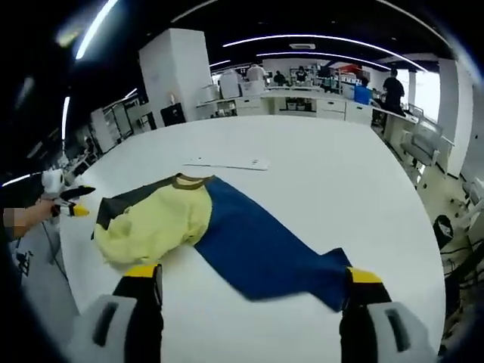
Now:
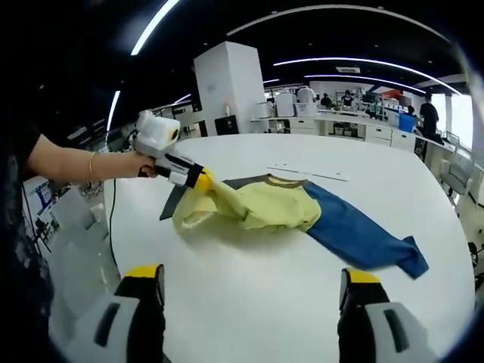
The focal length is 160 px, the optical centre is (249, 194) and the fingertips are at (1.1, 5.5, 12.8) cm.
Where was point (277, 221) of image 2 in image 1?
[160, 240]
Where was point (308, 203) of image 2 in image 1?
[200, 210]
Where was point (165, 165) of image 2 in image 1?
[58, 203]
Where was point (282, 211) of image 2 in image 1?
[170, 226]
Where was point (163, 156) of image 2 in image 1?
[58, 196]
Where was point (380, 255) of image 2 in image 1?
[285, 282]
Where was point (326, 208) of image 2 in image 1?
[219, 214]
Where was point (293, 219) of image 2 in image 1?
[177, 237]
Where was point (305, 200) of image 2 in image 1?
[199, 206]
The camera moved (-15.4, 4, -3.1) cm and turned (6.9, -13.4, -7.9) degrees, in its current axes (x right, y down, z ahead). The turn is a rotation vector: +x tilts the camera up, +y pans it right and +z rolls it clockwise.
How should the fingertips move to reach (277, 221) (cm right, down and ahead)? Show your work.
Same point in image 1: (160, 240)
Lens distortion: too large to triangulate
Estimated depth ≈ 27.2 cm
Right of the camera ≈ 4.9 cm
Down from the camera ≈ 4.8 cm
Offset = (right, down, depth) - fingertips = (4.9, 4.8, 27.2) - (1.1, 5.5, 12.8) = (3.8, -0.7, 14.4) cm
Between the fingers? no
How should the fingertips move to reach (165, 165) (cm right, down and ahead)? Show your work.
Same point in image 1: (58, 203)
Lens distortion: too large to triangulate
Estimated depth ≈ 24.9 cm
Right of the camera ≈ -14.6 cm
Down from the camera ≈ -5.1 cm
Offset = (right, down, depth) - fingertips = (-14.6, -5.1, 24.9) - (1.1, 5.5, 12.8) = (-15.7, -10.6, 12.1) cm
Between the fingers? no
